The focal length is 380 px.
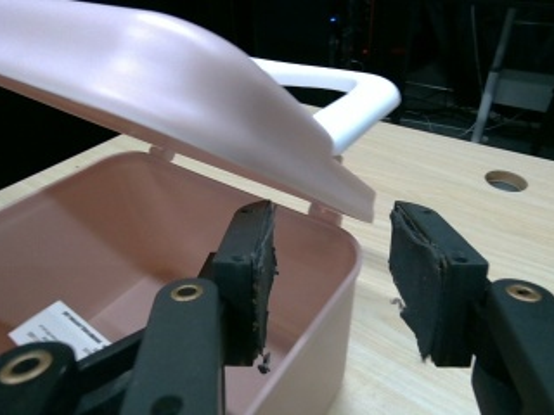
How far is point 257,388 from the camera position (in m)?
0.27

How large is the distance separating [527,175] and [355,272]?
40.0cm

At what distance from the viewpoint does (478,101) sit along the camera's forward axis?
6.156ft

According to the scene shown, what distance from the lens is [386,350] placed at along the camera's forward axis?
0.29m

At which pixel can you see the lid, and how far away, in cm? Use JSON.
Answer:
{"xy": [149, 95], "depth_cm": 9.6}

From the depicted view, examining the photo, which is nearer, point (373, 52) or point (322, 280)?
point (322, 280)

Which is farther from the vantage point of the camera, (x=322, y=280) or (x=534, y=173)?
(x=534, y=173)

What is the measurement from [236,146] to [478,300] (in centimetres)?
7.1

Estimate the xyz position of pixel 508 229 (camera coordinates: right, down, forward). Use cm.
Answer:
(24.7, 2.3, 38.5)

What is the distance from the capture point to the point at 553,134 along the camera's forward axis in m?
1.06

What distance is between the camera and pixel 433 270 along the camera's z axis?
75 mm

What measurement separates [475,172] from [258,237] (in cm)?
47.6

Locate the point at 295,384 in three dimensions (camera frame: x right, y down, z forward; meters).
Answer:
(0.008, 0.080, 0.167)

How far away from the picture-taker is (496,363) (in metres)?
0.07

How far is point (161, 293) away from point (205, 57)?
0.06 meters

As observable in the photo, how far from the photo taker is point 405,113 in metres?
2.07

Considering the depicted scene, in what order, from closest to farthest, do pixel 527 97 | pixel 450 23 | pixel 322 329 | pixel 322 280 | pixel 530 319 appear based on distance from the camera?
pixel 530 319, pixel 322 329, pixel 322 280, pixel 527 97, pixel 450 23

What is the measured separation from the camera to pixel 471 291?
2.80 inches
